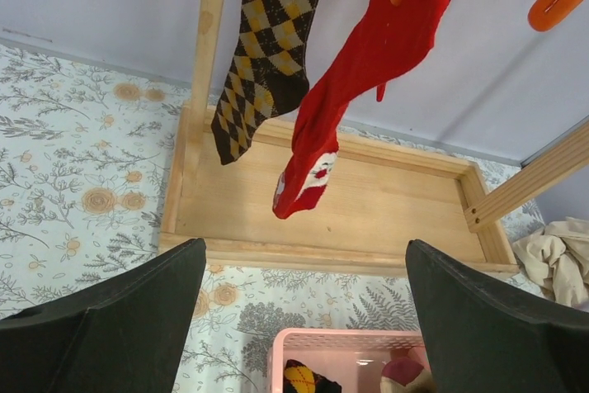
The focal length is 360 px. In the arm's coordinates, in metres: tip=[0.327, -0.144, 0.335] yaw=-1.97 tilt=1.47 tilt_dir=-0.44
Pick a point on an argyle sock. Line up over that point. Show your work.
Argyle sock: at (301, 377)
Where the gripper would land: (210, 366)
Offset right in the image ≈ 0.095 m
Offset up in the image ≈ -0.012 m
Image right, in the arm's axes = (cos(yaw), sin(yaw)) = (cos(-1.97), sin(-1.97)) = (-0.389, -0.921)
Image up, in the arm's axes = (-sin(yaw), cos(yaw)) = (0.921, -0.389)
Move = offset right × image right + offset up × image up = 0.095 × (-0.389, -0.921) + (-0.012) × (0.921, -0.389) = (-0.048, -0.083) m
Target = tip + move = (0.327, -0.144) + (-0.048, -0.083) = (0.279, -0.227) m
Distance to move = √((-0.048)² + (-0.083)²) = 0.096 m
Already lined up (within 0.02 m)? 0.096 ≥ 0.02, so no
